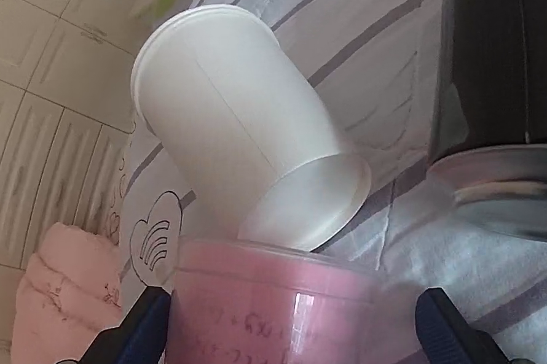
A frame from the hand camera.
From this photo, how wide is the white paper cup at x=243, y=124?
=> about 5.5 centimeters
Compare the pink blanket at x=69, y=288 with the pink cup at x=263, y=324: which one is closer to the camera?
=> the pink cup
